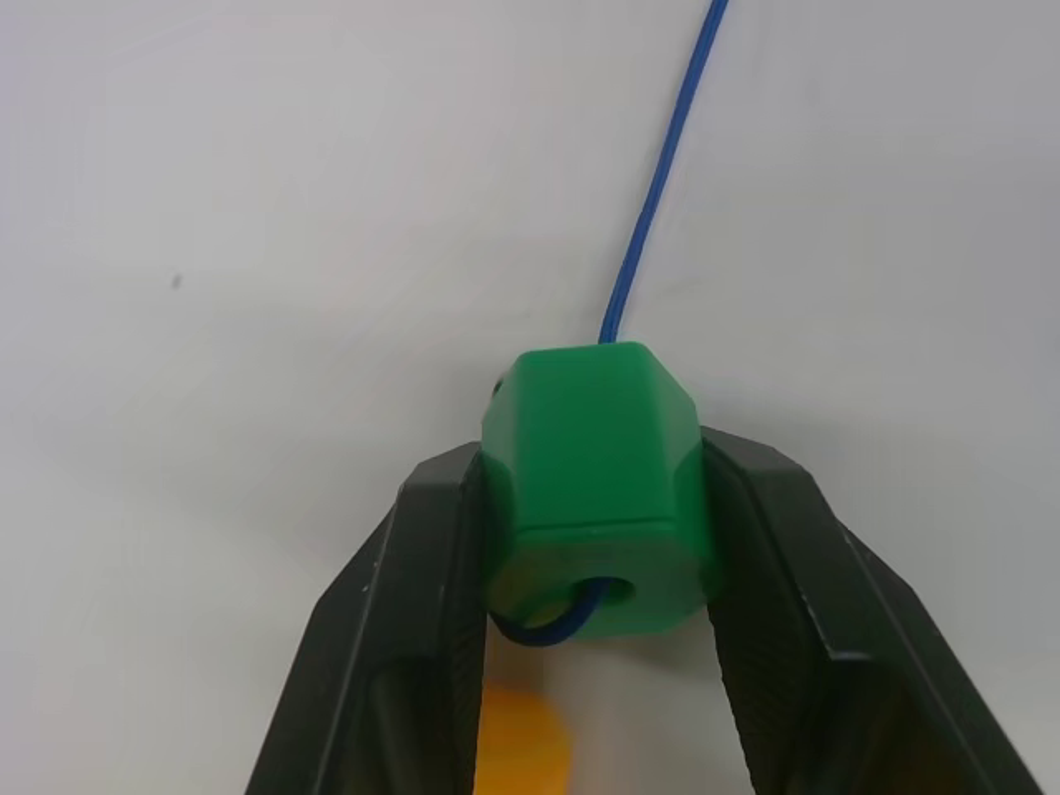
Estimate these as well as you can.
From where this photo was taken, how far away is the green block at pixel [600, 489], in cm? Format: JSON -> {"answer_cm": 7.6}
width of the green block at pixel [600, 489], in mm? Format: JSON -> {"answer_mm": 27}
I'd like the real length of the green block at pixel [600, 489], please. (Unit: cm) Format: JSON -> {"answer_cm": 4.1}
